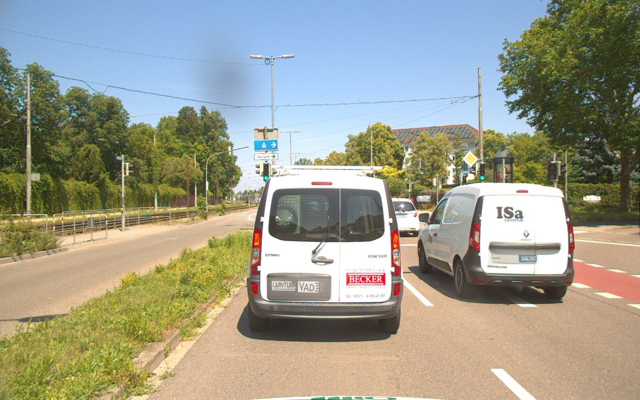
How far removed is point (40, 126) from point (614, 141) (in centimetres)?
4403

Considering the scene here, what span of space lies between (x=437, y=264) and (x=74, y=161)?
5185 cm

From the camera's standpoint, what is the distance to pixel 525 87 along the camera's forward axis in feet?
136

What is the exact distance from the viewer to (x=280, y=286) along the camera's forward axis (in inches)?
220

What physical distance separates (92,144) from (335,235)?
6813cm

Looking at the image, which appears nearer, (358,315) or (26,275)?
(358,315)

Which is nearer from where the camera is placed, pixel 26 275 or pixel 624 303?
pixel 624 303

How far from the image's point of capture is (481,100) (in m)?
40.5

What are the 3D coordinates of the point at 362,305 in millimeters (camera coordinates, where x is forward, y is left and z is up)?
(5597, -383, -1080)

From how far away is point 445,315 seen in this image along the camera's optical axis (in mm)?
7189

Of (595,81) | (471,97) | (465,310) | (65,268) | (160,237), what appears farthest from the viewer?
(471,97)

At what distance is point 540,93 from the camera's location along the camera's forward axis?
42.1 m

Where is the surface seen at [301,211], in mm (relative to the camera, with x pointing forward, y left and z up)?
(6016, 268, -156)

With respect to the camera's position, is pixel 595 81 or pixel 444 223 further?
pixel 595 81

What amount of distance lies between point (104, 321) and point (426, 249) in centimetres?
711

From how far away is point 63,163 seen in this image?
5310 cm

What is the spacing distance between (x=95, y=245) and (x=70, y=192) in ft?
111

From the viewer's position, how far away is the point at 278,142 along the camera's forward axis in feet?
85.8

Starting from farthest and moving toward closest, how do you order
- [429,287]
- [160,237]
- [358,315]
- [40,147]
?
[40,147], [160,237], [429,287], [358,315]

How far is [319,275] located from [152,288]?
130 inches

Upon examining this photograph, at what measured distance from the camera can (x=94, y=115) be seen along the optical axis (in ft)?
208

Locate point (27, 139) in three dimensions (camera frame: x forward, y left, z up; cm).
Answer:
(4370, 2417, 444)

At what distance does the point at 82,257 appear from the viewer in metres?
14.7
